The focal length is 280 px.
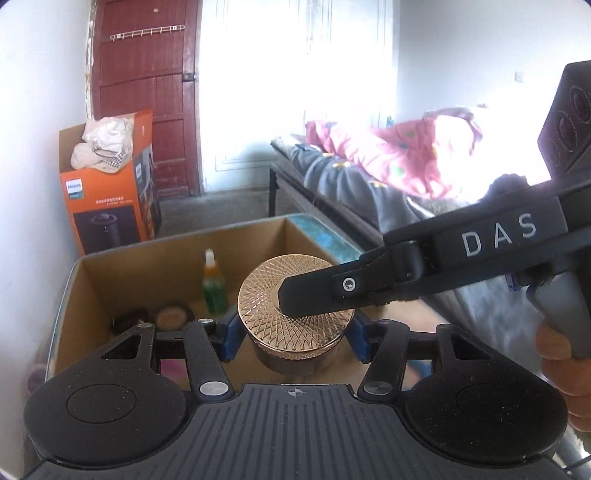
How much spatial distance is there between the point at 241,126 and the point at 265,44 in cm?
67.1

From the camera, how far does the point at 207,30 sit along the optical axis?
1453mm

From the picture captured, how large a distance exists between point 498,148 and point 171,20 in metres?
2.062

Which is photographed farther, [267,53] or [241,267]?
[267,53]

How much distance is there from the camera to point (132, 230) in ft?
3.975

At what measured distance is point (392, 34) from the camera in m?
1.903

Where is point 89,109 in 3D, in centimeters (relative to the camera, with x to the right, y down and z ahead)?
(-146.0, -95.3, 137.6)

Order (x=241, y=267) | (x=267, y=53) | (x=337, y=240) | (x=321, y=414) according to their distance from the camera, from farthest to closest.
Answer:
(x=267, y=53) → (x=337, y=240) → (x=241, y=267) → (x=321, y=414)

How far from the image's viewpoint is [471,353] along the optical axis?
74mm

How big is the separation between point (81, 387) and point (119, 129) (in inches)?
58.06

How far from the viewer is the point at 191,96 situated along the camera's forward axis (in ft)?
5.472

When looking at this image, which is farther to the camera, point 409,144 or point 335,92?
point 335,92

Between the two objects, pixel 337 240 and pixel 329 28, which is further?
pixel 329 28

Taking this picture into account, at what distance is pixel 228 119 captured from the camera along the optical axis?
185.9 cm

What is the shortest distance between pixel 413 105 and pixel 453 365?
285.5 centimetres

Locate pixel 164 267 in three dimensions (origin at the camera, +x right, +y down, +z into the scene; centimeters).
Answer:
(-18.4, 3.1, 35.6)

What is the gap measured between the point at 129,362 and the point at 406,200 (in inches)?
25.64

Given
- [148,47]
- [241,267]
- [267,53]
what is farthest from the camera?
[267,53]

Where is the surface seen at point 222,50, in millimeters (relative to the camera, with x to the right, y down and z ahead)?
(-529, -1381, 1571)

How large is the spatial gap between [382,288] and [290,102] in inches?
86.05

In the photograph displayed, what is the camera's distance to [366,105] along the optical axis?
2200mm

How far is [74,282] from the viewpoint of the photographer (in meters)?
0.249

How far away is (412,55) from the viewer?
2.128m
